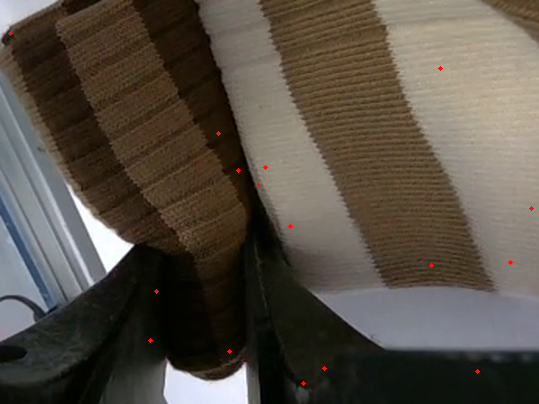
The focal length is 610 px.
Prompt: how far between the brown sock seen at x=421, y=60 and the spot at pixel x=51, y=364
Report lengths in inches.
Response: ~2.6 in

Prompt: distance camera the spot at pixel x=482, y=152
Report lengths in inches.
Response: ~3.7 in

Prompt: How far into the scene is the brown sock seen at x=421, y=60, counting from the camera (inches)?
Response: ~3.6 in

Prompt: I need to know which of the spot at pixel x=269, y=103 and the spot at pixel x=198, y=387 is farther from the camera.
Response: the spot at pixel x=198, y=387

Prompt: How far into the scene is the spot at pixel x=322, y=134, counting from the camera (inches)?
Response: ~4.4 in

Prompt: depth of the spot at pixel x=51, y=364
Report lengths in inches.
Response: ~2.7 in

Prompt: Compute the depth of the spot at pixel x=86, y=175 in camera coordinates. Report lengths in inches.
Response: ~4.7 in

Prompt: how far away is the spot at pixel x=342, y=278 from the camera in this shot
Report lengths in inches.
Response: ~5.0 in

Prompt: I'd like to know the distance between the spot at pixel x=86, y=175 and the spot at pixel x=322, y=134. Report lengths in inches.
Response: ~1.8 in

